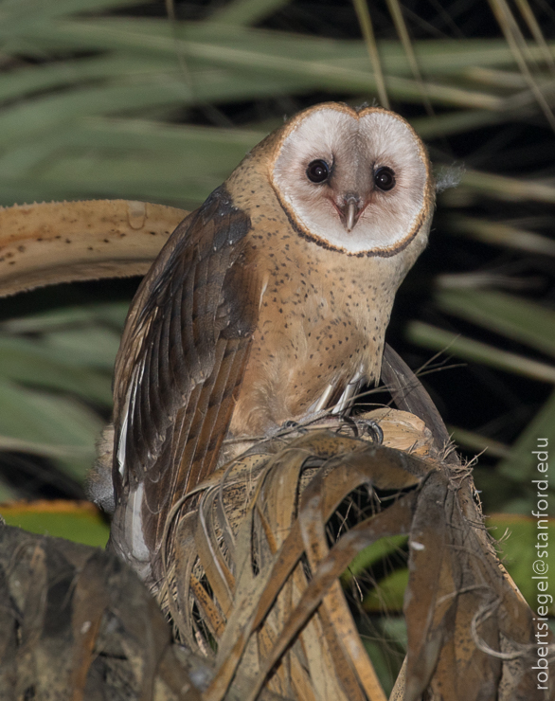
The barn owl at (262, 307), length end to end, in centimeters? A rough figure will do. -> Approx. 33 centimeters
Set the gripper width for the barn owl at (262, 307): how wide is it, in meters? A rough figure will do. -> Approx. 0.16 meters
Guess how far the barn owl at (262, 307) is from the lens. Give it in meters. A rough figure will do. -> Approx. 0.65 meters
